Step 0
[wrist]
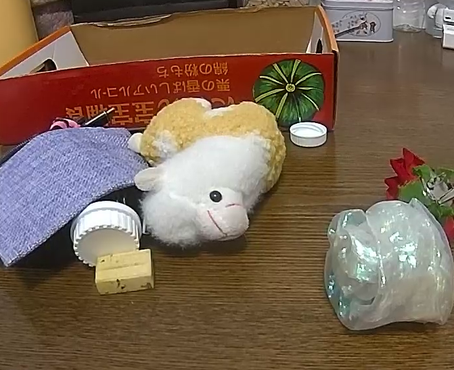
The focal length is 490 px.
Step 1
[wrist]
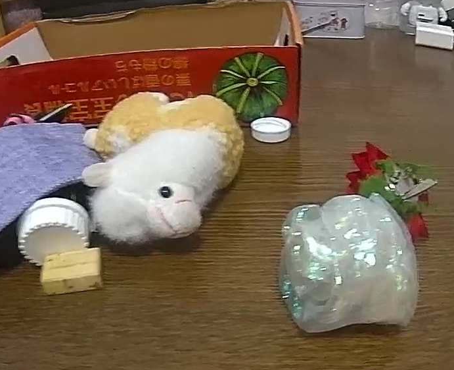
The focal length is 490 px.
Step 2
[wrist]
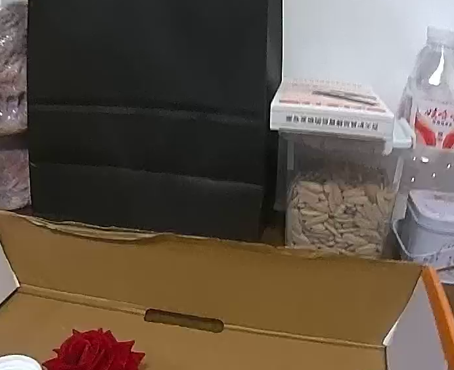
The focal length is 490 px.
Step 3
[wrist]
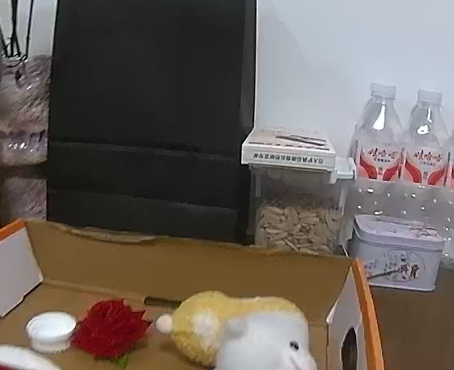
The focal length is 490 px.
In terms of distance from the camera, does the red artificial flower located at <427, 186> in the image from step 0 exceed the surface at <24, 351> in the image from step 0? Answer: Yes
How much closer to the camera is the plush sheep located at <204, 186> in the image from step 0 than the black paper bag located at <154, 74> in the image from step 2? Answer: 18.0 cm
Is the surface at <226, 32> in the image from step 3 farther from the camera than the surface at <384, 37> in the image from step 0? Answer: No
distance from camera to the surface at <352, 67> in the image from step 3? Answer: 62.3 cm
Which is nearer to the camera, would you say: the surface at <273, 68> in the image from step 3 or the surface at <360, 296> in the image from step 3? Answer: The surface at <360, 296> in the image from step 3
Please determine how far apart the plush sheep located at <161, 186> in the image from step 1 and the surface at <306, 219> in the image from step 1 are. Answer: 8.2 cm
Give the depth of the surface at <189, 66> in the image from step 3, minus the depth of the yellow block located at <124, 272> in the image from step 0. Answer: 29.4 cm
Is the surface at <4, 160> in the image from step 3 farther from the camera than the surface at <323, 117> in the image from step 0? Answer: Yes
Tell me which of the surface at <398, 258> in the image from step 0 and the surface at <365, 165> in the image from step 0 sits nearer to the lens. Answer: The surface at <398, 258> in the image from step 0
